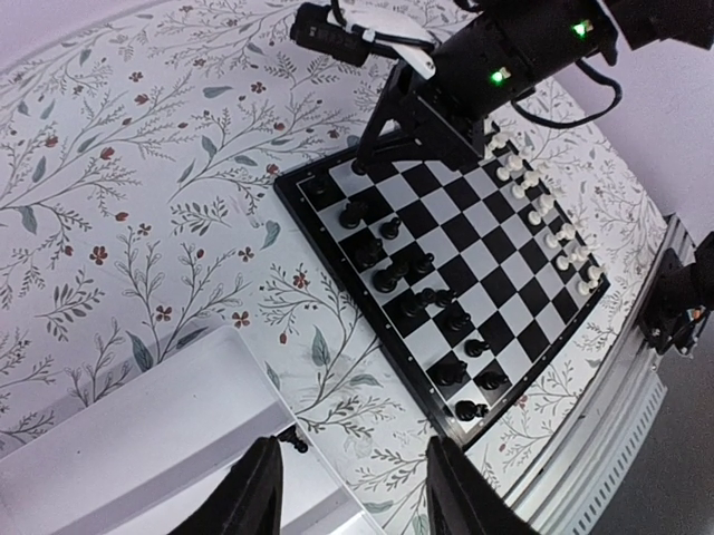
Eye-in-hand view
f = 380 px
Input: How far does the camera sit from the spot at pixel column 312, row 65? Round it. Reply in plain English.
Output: Measured from the camera, the spot at pixel column 312, row 65 is 40 cm away.
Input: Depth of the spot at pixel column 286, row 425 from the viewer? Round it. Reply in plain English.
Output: The spot at pixel column 286, row 425 is at a depth of 26 cm.
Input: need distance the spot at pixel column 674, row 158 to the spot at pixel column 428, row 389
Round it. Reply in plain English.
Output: The direct distance between the spot at pixel column 674, row 158 and the spot at pixel column 428, row 389 works out to 61 cm.
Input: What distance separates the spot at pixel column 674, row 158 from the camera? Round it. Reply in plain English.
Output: The camera sees the spot at pixel column 674, row 158 at a depth of 49 cm.
